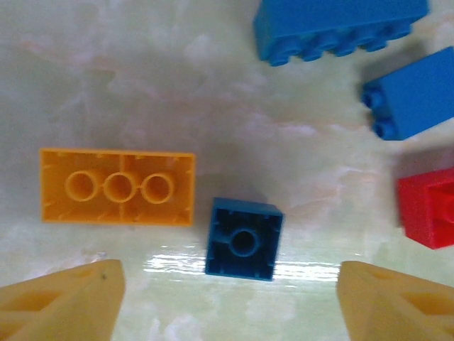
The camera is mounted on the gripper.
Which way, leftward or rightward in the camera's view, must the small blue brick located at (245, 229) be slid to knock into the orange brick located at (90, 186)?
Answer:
Leftward
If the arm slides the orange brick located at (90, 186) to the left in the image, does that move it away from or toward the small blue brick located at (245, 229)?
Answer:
Away from
